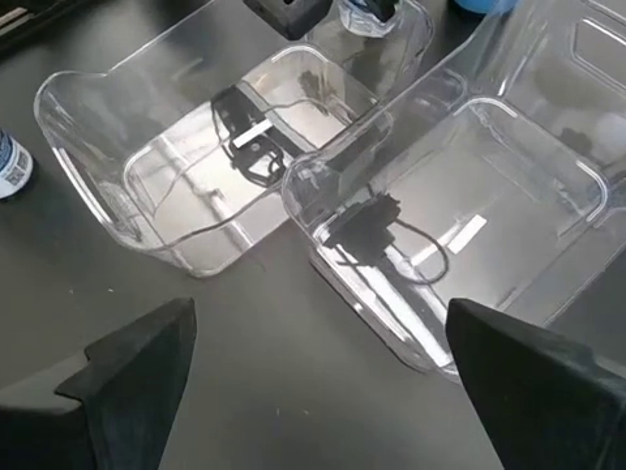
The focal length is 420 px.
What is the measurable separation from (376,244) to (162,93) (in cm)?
25.7

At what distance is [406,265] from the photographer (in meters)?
0.35

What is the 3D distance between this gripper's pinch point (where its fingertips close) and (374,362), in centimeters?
22.8

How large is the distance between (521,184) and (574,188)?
0.04m

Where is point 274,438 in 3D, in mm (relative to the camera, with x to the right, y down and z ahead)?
(-28, 146, 302)

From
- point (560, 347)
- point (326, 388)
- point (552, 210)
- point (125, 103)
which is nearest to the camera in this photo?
point (560, 347)

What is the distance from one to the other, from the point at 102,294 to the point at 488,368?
1.076 ft

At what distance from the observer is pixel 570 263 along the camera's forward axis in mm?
347

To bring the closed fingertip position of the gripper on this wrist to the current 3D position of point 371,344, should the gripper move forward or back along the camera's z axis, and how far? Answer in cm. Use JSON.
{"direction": "forward", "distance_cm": 21.5}

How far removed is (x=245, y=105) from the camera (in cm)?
40.5

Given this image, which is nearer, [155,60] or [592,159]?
[592,159]

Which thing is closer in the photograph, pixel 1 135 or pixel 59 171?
pixel 1 135

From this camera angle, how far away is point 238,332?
0.33 metres

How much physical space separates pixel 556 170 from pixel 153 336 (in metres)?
0.39

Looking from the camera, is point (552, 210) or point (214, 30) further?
point (214, 30)

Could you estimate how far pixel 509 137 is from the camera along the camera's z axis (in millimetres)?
388

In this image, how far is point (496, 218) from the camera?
361mm

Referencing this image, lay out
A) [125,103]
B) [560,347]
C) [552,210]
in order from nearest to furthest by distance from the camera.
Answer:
[560,347] < [552,210] < [125,103]

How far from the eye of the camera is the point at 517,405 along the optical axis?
0.273ft

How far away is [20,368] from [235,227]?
0.673ft

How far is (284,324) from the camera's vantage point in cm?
33.0

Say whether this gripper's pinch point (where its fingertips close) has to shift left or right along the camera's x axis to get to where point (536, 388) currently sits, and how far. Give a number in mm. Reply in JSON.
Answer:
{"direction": "right", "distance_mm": 37}

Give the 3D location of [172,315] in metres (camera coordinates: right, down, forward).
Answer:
(-0.030, 0.017, 0.089)

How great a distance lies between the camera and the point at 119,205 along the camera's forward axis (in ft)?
1.20

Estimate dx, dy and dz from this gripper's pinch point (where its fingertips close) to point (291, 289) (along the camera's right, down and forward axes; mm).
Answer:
(-21, 24, 231)

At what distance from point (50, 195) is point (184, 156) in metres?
0.13

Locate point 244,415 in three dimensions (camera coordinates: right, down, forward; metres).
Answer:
(-0.051, 0.133, 0.307)
